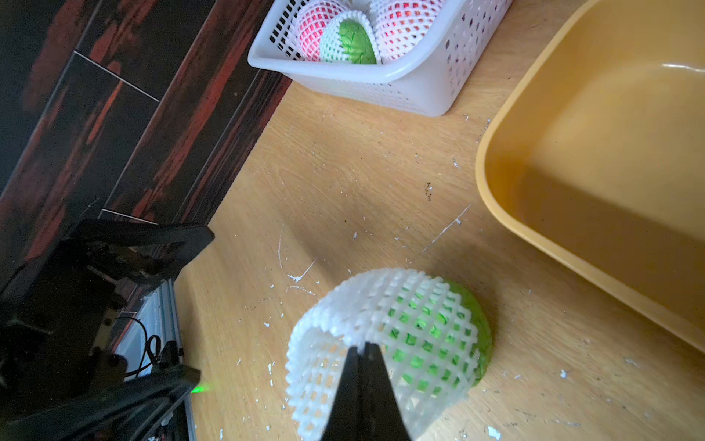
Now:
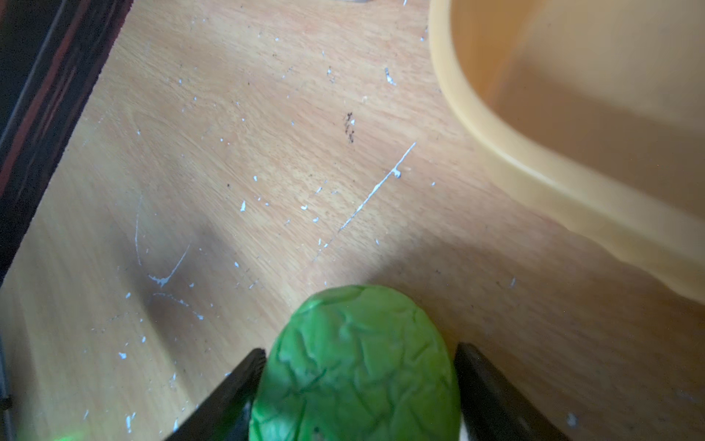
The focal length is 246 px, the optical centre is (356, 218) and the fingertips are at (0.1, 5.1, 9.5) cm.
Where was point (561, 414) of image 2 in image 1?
[556, 370]
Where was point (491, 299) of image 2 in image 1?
[516, 300]
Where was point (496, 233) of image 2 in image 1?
[520, 262]
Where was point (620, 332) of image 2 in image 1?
[594, 324]
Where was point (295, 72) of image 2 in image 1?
[393, 154]
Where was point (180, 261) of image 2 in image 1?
[310, 267]
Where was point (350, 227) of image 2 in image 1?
[427, 252]
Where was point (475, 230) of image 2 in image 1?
[507, 260]
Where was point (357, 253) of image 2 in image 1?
[431, 268]
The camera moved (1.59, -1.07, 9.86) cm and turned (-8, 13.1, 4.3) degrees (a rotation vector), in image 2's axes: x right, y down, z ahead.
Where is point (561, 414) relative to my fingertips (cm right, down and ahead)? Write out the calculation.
In image 1: (556, 370)
Lens distortion: small
Corrected for the turn = (556, 370) rotated by (8, -13.1, -4.3) degrees = (475, 299)
Shift in y = 299 - 414 = -115 px
Pixels from centre = 299 - 218 = 81 px
Depth = (focal length · move down - pixels from centre · move ahead) / shift = (246 · (-1.07) - 81 · 9.86) / (-115) = (-263.22 - 798.66) / (-115) = -1061.88 / (-115) = 9.2 cm
Right of the camera ≈ 7.7 cm
Down from the camera ≈ 6.9 cm
From the fingertips = (right, down, depth) - fingertips = (7.7, 6.9, 9.2) - (0.1, 5.1, 9.5) = (7.6, 1.8, -0.3) cm
Between the fingers? no
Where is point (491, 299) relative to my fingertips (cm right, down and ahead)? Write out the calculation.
In image 1: (516, 300)
Lens distortion: small
Corrected for the turn = (516, 300) rotated by (8, -13.1, -4.3) degrees = (445, 248)
Shift in y = 248 - 299 = -51 px
Pixels from centre = 248 - 218 = 30 px
Depth = (focal length · move down - pixels from centre · move ahead) / shift = (246 · (-1.07) - 30 · 9.86) / (-51) = (-263.22 - 295.8) / (-51) = -559.02 / (-51) = 11.0 cm
Right of the camera ≈ 6.0 cm
Down from the camera ≈ 3.4 cm
From the fingertips = (right, down, depth) - fingertips = (6.0, 3.4, 11.0) - (0.1, 5.1, 9.5) = (5.9, -1.7, 1.5) cm
Between the fingers? no
